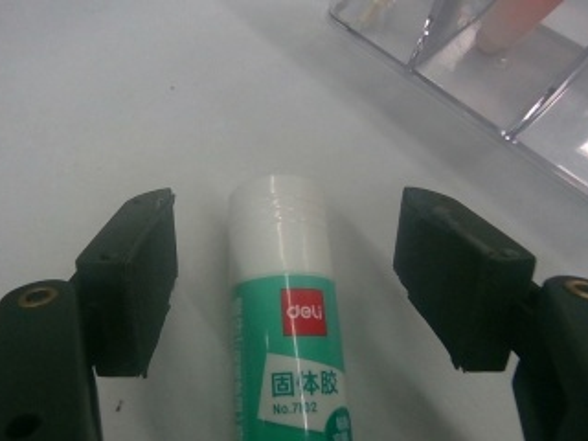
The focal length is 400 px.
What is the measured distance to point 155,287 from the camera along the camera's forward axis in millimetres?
78

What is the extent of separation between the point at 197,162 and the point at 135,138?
0.076 feet

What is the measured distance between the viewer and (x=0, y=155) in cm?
12.0

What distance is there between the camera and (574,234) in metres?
0.13

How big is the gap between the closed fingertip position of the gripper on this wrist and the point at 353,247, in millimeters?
19

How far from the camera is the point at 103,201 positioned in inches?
4.59

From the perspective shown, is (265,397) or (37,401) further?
(265,397)

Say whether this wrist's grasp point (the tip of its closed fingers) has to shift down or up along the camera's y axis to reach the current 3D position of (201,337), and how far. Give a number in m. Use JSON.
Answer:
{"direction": "down", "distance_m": 0.024}

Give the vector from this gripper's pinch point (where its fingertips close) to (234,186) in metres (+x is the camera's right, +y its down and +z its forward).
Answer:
(-0.017, -0.017, 0.010)

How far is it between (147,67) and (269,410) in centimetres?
12.2

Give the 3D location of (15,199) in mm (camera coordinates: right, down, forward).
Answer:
(-85, -6, 114)

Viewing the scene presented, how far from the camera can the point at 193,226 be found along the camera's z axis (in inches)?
4.57

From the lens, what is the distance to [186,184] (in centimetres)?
12.2

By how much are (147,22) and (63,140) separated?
6.0 centimetres

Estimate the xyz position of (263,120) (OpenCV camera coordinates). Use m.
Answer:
(-0.011, -0.034, 0.135)

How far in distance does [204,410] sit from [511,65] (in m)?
0.15

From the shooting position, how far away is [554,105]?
144 mm

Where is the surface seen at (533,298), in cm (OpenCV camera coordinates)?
(4.1, 1.3, 7.2)

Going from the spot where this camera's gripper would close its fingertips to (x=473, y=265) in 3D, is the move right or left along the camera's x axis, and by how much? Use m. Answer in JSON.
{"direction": "right", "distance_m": 0.033}

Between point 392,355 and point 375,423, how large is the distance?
17 mm

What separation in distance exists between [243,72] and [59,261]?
88mm

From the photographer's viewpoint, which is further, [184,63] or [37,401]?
[184,63]

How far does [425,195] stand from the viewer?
3.70 inches

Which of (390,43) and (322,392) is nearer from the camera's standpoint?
(322,392)

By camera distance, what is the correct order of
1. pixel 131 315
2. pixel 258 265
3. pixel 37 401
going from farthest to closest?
pixel 258 265
pixel 131 315
pixel 37 401

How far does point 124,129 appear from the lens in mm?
128

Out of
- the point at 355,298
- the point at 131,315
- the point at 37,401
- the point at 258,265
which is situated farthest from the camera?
the point at 355,298
